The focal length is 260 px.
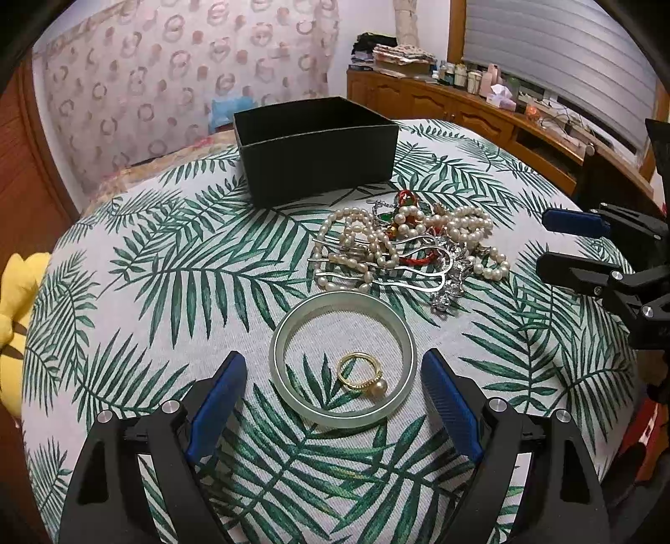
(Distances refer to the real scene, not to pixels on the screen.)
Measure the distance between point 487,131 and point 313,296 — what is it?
1347 millimetres

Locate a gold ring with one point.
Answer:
(361, 372)

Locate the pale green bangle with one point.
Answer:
[341, 362]

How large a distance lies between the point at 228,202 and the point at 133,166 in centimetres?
134.1

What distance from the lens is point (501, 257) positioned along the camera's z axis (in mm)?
161

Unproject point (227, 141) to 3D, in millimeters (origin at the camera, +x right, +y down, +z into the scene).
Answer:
(-519, -695, 1029)

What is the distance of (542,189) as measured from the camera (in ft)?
0.81

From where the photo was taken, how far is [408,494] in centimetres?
8.2

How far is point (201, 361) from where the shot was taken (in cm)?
12.0

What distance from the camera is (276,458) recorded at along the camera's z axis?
9.3 centimetres

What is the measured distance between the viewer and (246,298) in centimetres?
14.5

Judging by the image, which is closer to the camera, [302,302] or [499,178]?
[302,302]

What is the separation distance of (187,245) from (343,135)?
0.14 metres

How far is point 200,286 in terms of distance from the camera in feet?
0.49

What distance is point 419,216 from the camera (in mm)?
177

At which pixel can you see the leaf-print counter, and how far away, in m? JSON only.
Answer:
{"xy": [167, 268], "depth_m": 0.159}

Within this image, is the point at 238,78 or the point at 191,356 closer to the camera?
the point at 191,356

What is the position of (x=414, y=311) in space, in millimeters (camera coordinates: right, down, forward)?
(45, 15, 140)

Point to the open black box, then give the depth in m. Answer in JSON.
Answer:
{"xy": [316, 151], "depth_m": 0.174}

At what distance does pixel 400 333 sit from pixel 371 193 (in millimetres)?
132

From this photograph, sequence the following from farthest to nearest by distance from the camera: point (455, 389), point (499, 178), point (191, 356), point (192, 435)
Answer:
point (499, 178), point (191, 356), point (455, 389), point (192, 435)
